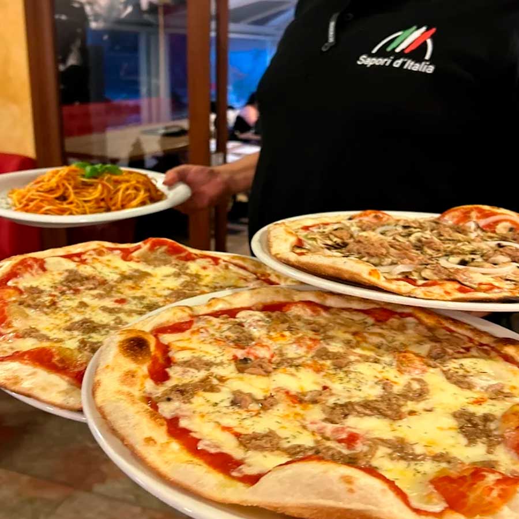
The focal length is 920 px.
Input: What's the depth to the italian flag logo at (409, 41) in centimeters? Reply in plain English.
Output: It's 103.6 centimeters away.
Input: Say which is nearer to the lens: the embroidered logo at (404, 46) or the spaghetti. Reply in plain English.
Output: The embroidered logo, it seems.
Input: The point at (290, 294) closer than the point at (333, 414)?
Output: no
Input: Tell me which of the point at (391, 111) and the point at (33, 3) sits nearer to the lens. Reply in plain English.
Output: It's the point at (391, 111).
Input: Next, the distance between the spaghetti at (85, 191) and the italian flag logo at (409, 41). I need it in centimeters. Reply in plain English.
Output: Roughly 48.9 centimeters.
